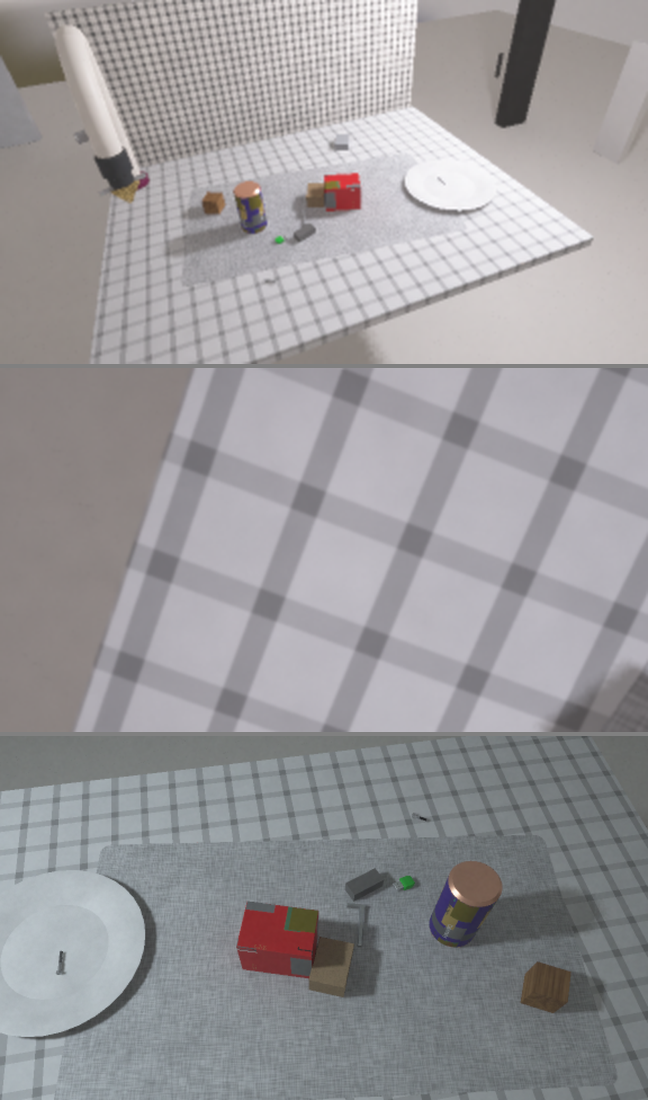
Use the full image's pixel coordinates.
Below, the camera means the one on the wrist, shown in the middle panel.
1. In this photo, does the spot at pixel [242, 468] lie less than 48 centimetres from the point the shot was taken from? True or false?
true
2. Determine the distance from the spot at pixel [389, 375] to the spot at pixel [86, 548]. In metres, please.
0.956 metres
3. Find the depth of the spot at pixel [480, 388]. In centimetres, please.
23.8 centimetres
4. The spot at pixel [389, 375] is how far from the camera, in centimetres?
23.6 centimetres
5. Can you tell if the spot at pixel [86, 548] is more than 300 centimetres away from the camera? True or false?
false
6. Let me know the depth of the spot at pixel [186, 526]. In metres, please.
0.239 metres
